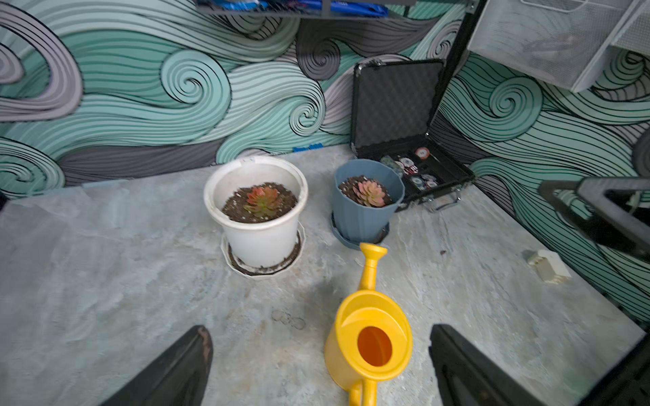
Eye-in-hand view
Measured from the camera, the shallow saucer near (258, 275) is 17 inches away.
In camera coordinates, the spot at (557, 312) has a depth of 18 inches.
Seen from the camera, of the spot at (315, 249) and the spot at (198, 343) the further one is the spot at (315, 249).
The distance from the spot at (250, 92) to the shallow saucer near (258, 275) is 17 inches.
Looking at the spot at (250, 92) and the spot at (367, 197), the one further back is the spot at (250, 92).
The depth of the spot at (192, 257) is 18 inches.
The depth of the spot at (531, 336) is 16 inches.
